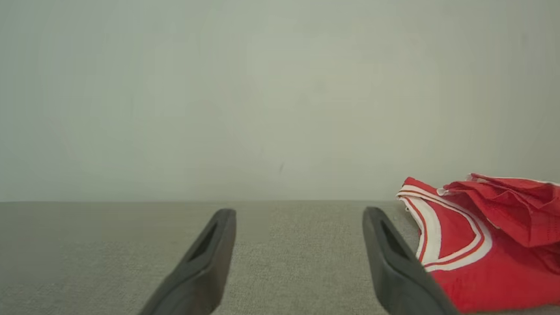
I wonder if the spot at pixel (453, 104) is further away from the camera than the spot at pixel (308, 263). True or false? True.
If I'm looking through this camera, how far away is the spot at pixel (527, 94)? The spot at pixel (527, 94) sits 43.4 cm from the camera.
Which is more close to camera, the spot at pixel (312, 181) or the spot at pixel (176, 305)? Measured from the camera, the closer of the spot at pixel (312, 181) and the spot at pixel (176, 305) is the spot at pixel (176, 305).
